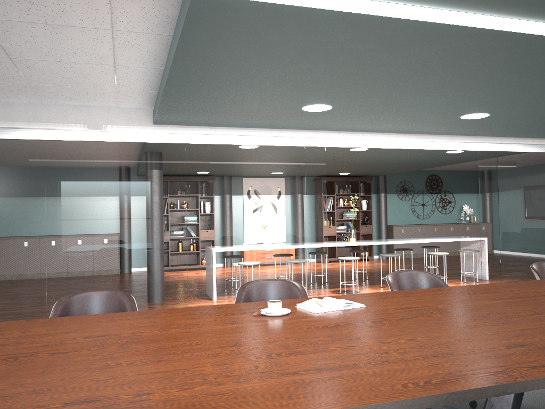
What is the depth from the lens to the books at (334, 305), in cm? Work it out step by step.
Opposite edges: (296, 307), (364, 305)
True size parallel to the image plane ≈ 32.8 cm
Size in the image = √((364 − 296)² + (307 − 305)²) = 68 px
Focal length ≈ 470 px
Distance from the camera = focal length × true size ÷ size in the image = 470 × 32.8 ÷ 68 = 226.7 cm
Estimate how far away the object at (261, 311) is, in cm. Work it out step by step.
Opposite edges: (253, 313), (274, 313)
True size parallel to the image plane ≈ 9.6 cm
Size in the image = 274 − 253 = 21 px
Distance from the camera = focal length × true size ÷ size in the image = 470 × 9.6 ÷ 21 = 214.9 cm
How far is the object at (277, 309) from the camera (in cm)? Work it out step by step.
Opposite edges: (260, 310), (290, 310)
True size parallel to the image plane ≈ 14.0 cm
Size in the image = 290 − 260 = 30 px
Distance from the camera = focal length × true size ÷ size in the image = 470 × 14.0 ÷ 30 = 219.3 cm
